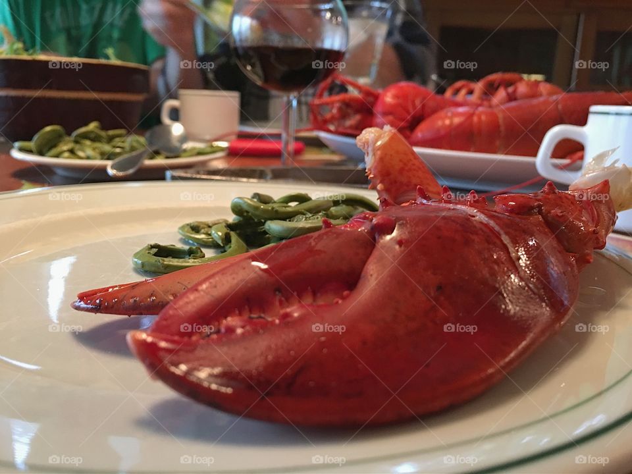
Check which of the metal spoon and point (288, 261) is farther from the camera. The metal spoon
How much deeper does the white mug with handle located at (204, 112) sit in the image than the red wine in glass located at (288, 66), in centimeters? Approx. 22.4 centimeters
What's the distance from my viewpoint to the white dinner plate located at (460, 164), in centimeters? Approx. 66.7 centimeters
What's the depth of point (552, 307) in this frame, in centimeters? Approx. 36.0 centimeters
what is distance of point (337, 274) to the camera
[centimeters] Approx. 35.0 centimeters
At what distance from the camera does point (627, 126) appear, in centimeters? Approx. 56.6 centimeters
